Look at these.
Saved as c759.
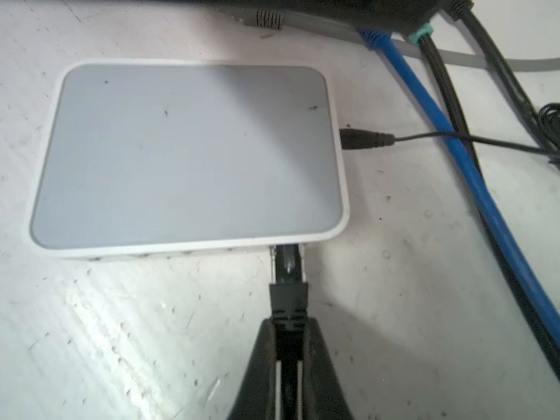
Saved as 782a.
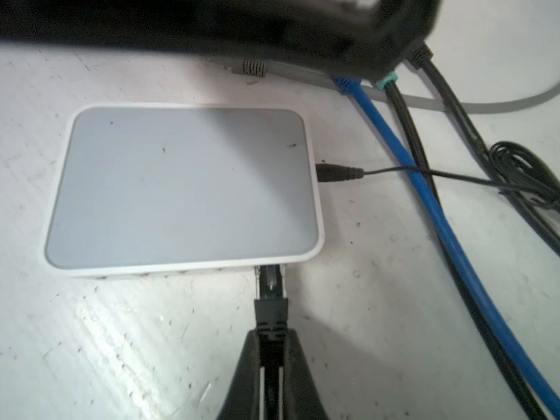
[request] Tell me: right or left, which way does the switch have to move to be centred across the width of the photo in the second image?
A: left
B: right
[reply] B
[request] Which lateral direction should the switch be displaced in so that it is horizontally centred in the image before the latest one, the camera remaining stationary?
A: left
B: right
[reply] B
